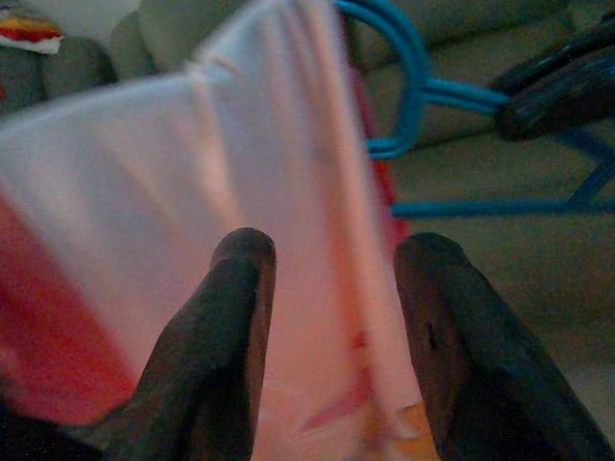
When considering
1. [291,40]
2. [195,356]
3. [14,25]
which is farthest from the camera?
[14,25]

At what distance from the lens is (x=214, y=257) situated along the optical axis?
8.5cm

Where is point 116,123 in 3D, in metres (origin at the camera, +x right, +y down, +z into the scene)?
(-0.075, -0.042, 0.154)

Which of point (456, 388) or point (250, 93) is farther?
point (250, 93)

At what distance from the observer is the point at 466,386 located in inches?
2.38

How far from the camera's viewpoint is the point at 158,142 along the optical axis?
15.7 centimetres

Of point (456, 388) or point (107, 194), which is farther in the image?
point (107, 194)

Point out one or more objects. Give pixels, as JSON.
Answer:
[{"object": "pink cloth", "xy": [239, 192]}]

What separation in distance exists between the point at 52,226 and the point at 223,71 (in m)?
0.097

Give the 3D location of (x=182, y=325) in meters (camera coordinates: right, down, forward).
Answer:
(-0.020, 0.015, 0.063)

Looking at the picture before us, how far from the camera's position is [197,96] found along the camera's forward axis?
0.495 ft

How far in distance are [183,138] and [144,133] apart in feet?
0.051

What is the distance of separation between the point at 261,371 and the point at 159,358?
0.019 meters

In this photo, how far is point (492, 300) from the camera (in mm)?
66

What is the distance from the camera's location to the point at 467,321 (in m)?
0.063

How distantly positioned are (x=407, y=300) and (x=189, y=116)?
0.365ft

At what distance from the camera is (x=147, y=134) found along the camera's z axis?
156 mm

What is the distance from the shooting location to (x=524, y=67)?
16.8 centimetres
